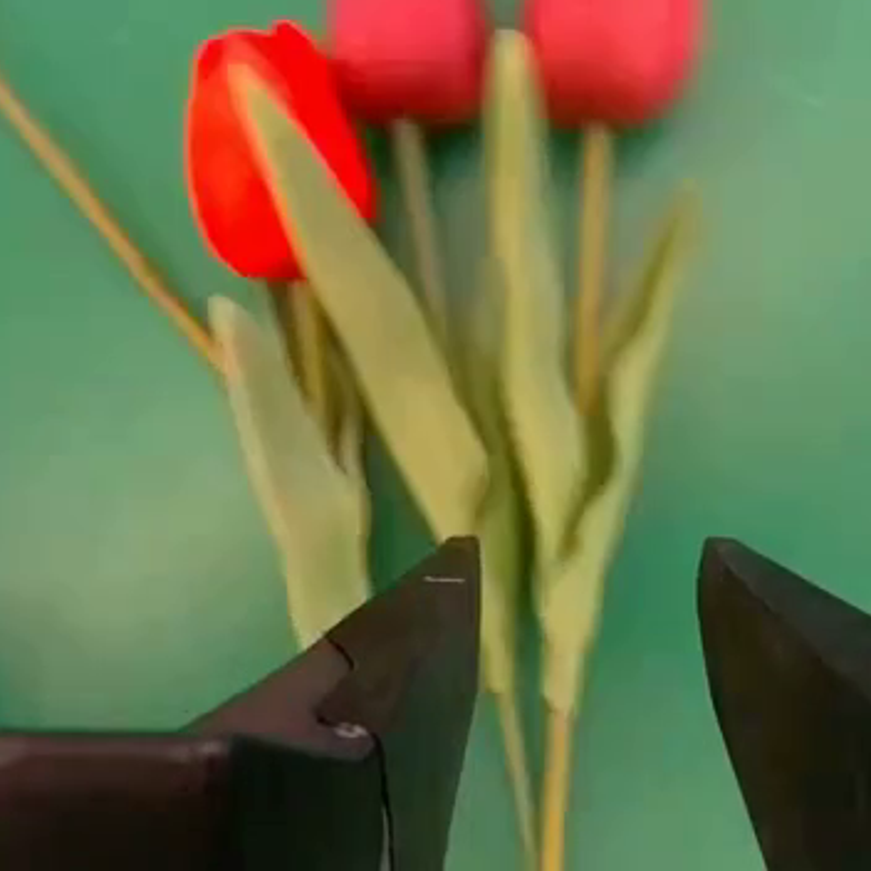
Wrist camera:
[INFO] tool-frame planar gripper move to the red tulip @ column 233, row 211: 6 centimeters left and 4 centimeters up
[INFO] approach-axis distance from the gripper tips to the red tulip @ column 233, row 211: 6 centimeters
